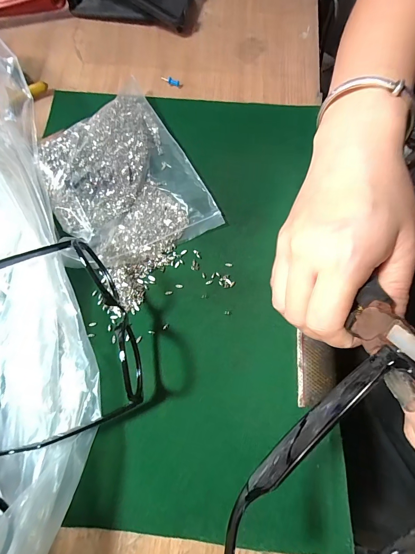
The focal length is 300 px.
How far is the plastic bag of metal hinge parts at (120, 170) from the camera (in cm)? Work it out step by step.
Edges: (103, 105), (183, 242)
True size ≈ 16.0 cm
Size in pixels = √((183 - 103)² + (242 - 105)²) = 159 px
Distance = focal length × true size / size in pixels = 300 × 16.0 / 159 = 30.2 cm
